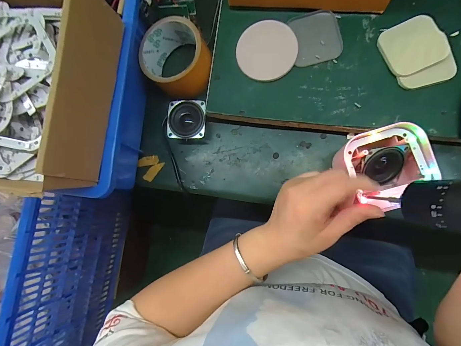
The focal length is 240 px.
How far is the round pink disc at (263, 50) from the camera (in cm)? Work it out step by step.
Endpoints: (235, 50), (298, 50)
True size ≈ 8.2 cm
Size in pixels = 298 − 235 = 63 px
Distance from the camera = focal length × true size ÷ size in pixels = 240 × 8.2 ÷ 63 = 31.2 cm
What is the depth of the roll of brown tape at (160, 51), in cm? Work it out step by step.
Endpoints: (174, 15), (174, 97)
True size ≈ 11.1 cm
Size in pixels = 97 − 15 = 82 px
Distance from the camera = focal length × true size ÷ size in pixels = 240 × 11.1 ÷ 82 = 32.5 cm
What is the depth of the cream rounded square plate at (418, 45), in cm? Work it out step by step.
Endpoints: (384, 61), (443, 32)
True size ≈ 8.0 cm
Size in pixels = √((443 − 384)² + (61 − 32)²) = 66 px
Distance from the camera = focal length × true size ÷ size in pixels = 240 × 8.0 ÷ 66 = 29.1 cm
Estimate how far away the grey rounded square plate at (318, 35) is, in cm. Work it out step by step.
Endpoints: (295, 60), (343, 48)
True size ≈ 6.3 cm
Size in pixels = √((343 − 295)² + (60 − 48)²) = 49 px
Distance from the camera = focal length × true size ÷ size in pixels = 240 × 6.3 ÷ 49 = 30.9 cm
